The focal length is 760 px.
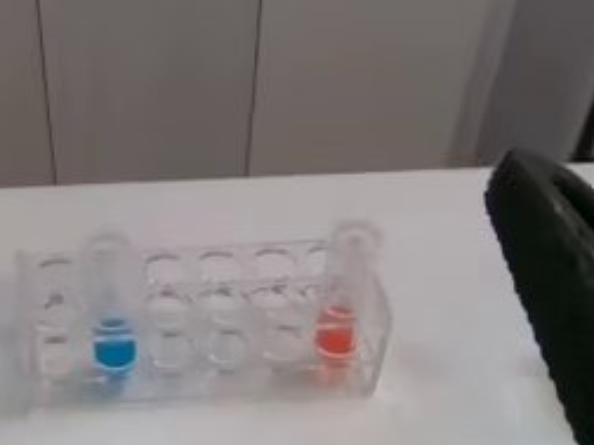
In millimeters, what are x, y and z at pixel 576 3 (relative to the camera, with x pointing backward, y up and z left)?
(-1367, 363, -447)

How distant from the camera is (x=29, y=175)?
4.767ft

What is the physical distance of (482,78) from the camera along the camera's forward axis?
4.225 ft

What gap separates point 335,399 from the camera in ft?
1.723

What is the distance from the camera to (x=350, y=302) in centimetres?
50.3

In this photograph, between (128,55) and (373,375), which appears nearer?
(373,375)

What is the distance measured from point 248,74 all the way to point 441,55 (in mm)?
361

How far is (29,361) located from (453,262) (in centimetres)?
34.5

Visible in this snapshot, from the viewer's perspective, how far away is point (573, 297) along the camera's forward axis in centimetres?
10.5

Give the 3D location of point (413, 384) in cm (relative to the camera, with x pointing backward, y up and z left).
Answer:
(-54.4, -10.8, -7.4)

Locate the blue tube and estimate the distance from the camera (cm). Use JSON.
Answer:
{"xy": [109, 314], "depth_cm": 46.8}

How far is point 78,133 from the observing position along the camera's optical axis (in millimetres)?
1451

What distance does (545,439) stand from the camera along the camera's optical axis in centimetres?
52.5

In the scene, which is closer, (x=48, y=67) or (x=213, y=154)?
(x=48, y=67)

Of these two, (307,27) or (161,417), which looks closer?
(161,417)

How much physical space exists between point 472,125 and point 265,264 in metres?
0.901

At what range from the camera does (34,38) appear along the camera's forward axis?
51.39 inches

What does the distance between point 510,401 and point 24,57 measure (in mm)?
1079
